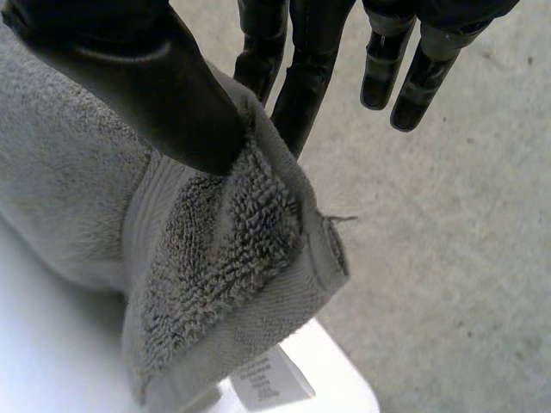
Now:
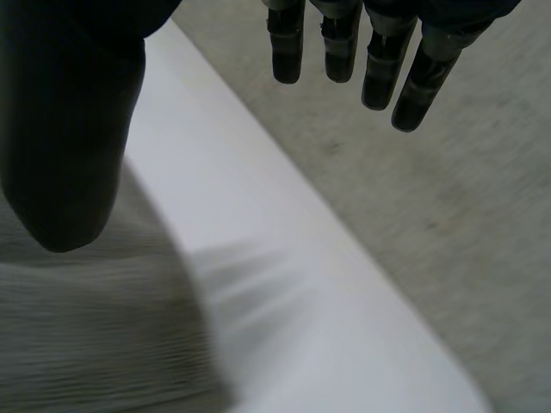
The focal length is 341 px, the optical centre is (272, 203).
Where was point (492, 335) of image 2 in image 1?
[381, 350]
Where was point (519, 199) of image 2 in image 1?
[393, 249]
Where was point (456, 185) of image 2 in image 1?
[353, 239]
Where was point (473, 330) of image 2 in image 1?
[370, 347]
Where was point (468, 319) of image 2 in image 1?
[366, 339]
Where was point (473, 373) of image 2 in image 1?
[371, 380]
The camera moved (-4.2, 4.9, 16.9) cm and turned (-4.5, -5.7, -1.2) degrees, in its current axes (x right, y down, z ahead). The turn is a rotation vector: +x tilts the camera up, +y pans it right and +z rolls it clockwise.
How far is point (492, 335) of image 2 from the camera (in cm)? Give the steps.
Same point in image 1: (381, 350)
Lens distortion: small
With the camera's turn undone = (381, 350) rotated by (4.5, 5.7, 1.2) degrees = (413, 327)
Parallax in x = 413 - 492 = -79 px
Pixels from centre = 413 - 272 = 141 px
Depth = (focal length · move right - pixels from centre · move ahead) / parallax = (341 · (-4.2) - 141 · 16.9) / (-79) = (-1432.2 - 2382.9) / (-79) = -3815.1 / (-79) = 48.3 cm
